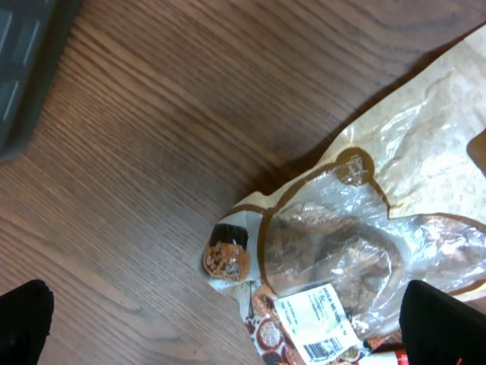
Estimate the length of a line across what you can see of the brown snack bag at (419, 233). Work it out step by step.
Actual size: about 13.4 cm
Edge pixels: (344, 129), (467, 299)
Size in pixels = sqrt((467 - 344)^2 + (299 - 129)^2) = 210 px
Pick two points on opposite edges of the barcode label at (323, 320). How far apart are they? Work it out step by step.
Actual size: about 3.8 cm
Edge pixels: (290, 337), (343, 311)
Size in pixels = sqrt((343 - 290)^2 + (337 - 311)^2) = 59 px
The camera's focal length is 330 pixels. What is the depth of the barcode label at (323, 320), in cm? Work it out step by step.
Depth = focal length * actual size / size in pixels = 330 * 3.8 / 59 = 21.3 cm
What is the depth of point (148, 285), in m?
0.26
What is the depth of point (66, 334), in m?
0.29
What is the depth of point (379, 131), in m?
0.19
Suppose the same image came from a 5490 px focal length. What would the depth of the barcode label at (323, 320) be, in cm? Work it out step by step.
Depth = focal length * actual size / size in pixels = 5490 * 3.8 / 59 = 353.6 cm
